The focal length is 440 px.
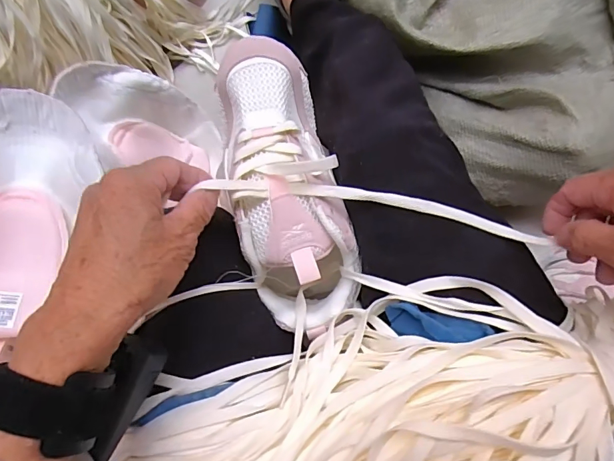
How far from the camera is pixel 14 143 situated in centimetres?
33.8

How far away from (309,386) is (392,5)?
42.6cm

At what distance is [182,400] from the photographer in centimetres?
28.0

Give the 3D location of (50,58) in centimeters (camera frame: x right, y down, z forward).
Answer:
(-30.4, -20.4, 51.9)

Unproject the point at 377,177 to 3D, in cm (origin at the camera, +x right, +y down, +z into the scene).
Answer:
(5.0, -3.8, 31.4)

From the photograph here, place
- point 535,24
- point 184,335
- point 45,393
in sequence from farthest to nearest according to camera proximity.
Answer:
point 535,24
point 184,335
point 45,393

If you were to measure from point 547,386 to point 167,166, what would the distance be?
0.250 m

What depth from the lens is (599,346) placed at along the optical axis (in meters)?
0.267

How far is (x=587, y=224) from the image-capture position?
0.273 meters

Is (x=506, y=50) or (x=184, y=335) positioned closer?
(x=184, y=335)

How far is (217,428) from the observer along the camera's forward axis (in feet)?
0.899

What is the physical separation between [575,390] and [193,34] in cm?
63.3

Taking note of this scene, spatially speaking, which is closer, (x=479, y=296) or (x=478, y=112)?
(x=479, y=296)

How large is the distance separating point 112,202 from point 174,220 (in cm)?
3.3

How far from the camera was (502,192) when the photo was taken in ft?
1.781

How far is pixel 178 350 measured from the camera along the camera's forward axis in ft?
1.000

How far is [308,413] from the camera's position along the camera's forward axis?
28.2cm

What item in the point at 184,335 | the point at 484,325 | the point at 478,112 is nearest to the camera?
the point at 484,325

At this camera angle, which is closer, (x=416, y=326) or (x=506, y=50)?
(x=416, y=326)

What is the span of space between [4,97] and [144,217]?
0.192 m

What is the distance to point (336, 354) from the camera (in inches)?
12.19

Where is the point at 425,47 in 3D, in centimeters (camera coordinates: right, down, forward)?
(13.6, -20.9, 49.9)

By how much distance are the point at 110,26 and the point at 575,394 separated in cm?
58.7
